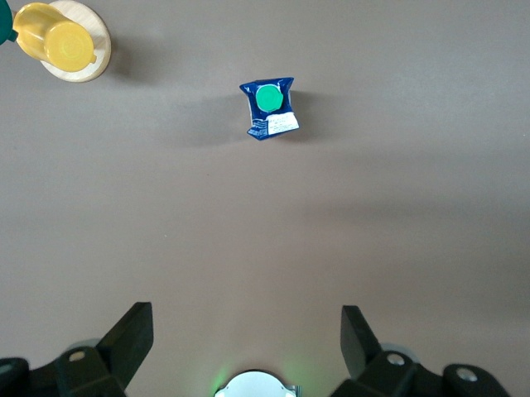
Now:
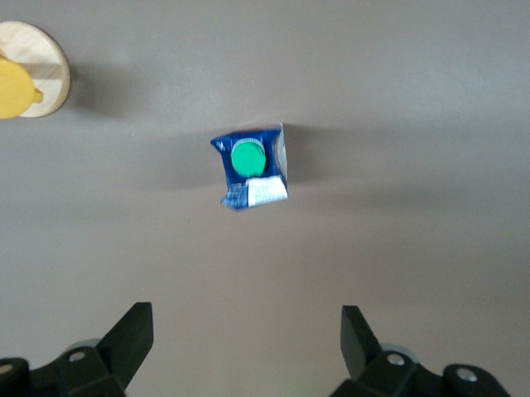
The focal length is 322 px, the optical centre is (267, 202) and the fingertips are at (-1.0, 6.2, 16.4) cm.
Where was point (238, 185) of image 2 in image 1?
[261, 120]
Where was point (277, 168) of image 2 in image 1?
[291, 107]
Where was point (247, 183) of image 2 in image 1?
[267, 119]
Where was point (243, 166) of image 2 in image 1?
[265, 104]
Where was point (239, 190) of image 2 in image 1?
[261, 124]
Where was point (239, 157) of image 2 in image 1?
[262, 96]
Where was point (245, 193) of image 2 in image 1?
[266, 126]
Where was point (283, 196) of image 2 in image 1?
[295, 126]
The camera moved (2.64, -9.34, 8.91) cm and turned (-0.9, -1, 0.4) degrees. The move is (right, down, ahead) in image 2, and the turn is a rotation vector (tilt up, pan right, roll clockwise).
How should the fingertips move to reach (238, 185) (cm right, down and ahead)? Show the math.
Match in image 1: (261, 120)
Lens distortion: small
Without the rotation = (261, 120) rotated by (0.9, 1, -0.4) degrees = (266, 115)
Parallax in y = 115 − 185 = -70 px
Pixels from centre = 115 − 202 = -87 px
Depth = (focal length × move down − pixels from centre × move ahead) ÷ parallax = (322 × (-9.34) − (-87) × 8.91) ÷ (-70) = (-3007.48 − (-775.17)) ÷ (-70) = -2232.31 ÷ (-70) = 31.9 cm
Right of the camera = (x − centre x) × depth ÷ focal length = (238 − 267) × 31.9 ÷ 322 = -2.9 cm
Down from the camera = (y − centre y) × depth ÷ focal length = (185 − 202) × 31.9 ÷ 322 = -1.7 cm
From the fingertips = (right, down, depth) − fingertips = (-2.9, -1.7, 31.9) − (-1.0, 6.2, 16.4) = (-1.9, -7.9, 15.5) cm
Would closing now pinch that exact spot? no
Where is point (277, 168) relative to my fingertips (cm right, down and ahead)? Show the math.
Match in image 1: (291, 107)
Lens distortion: small
Without the rotation = (291, 107) rotated by (0.9, 1, -0.4) degrees = (296, 101)
Parallax in y = 101 − 168 = -67 px
Pixels from centre = 101 − 202 = -101 px
Depth = (focal length × move down − pixels from centre × move ahead) ÷ parallax = (322 × (-9.34) − (-101) × 8.91) ÷ (-67) = (-3007.48 − (-899.91)) ÷ (-67) = -2107.57 ÷ (-67) = 31.5 cm
Right of the camera = (x − centre x) × depth ÷ focal length = (277 − 267) × 31.5 ÷ 322 = 1.0 cm
Down from the camera = (y − centre y) × depth ÷ focal length = (168 − 202) × 31.5 ÷ 322 = -3.3 cm
From the fingertips = (right, down, depth) − fingertips = (1.0, -3.3, 31.5) − (-1.0, 6.2, 16.4) = (2.0, -9.5, 15.1) cm
Would closing now pinch that exact spot? no
